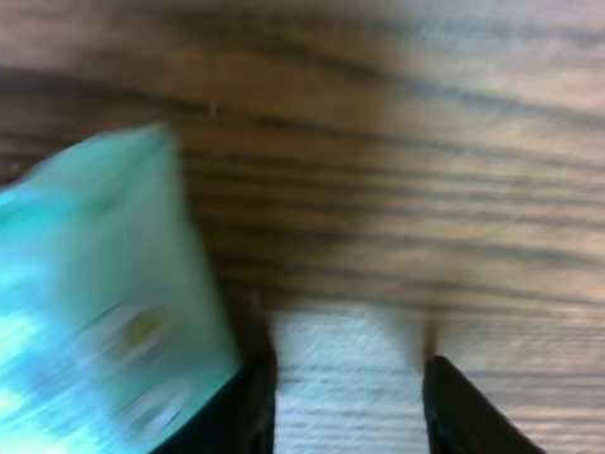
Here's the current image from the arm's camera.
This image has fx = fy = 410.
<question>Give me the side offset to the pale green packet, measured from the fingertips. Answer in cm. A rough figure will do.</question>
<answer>The lateral offset of the pale green packet from the gripper fingertips is 5 cm left.</answer>
